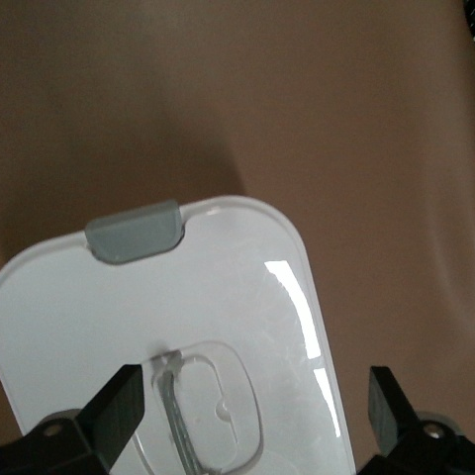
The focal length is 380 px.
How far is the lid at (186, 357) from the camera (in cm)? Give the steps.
Actual span ~ 23.1 cm
Edge pixels: (8, 398), (323, 327)
Span in pixels = sqrt((323 - 8)**2 + (398 - 327)**2) = 323 px
Distance from the camera = focal length * actual span / span in pixels = 380 * 23.1 / 323 = 27.2 cm
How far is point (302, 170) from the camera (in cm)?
44.4
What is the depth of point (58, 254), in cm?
25.1
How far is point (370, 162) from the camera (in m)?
0.469
